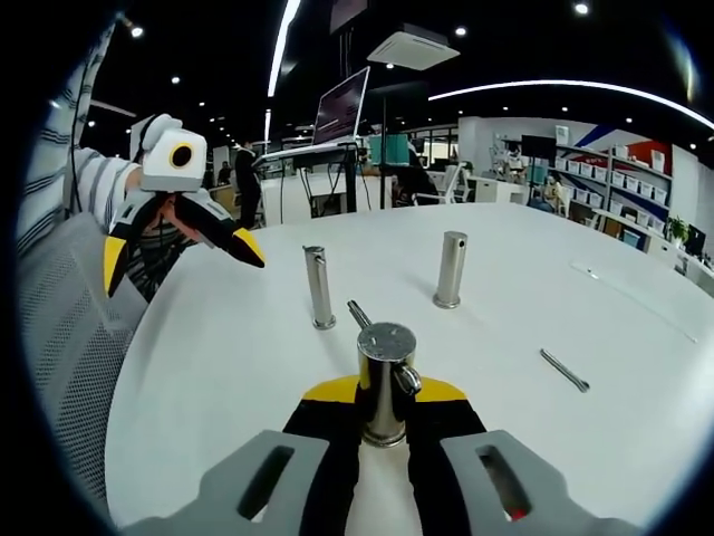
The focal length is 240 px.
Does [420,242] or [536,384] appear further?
[420,242]

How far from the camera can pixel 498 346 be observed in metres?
0.151

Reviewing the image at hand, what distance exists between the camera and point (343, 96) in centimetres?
57.5

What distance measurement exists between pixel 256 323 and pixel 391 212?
441mm

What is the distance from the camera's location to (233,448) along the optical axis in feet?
0.262

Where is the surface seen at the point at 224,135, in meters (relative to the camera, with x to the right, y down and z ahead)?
(-3.550, -3.257, 4.089)

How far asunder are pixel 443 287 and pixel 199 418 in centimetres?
20.9

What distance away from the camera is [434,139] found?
523.9 centimetres

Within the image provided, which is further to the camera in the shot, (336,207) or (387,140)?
(336,207)

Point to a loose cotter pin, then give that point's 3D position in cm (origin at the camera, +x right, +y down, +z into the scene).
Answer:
(566, 370), at (13.9, 7.0, 11.6)

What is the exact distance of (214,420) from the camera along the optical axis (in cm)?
9.2

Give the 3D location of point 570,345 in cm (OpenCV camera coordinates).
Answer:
(16.3, 6.1, 13.8)

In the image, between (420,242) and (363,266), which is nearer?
(363,266)

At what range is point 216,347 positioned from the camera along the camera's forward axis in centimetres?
14.8

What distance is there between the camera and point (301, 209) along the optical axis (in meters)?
1.745

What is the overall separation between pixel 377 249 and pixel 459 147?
6.216 meters

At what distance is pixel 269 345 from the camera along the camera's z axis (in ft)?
0.513

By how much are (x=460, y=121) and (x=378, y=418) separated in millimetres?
6654
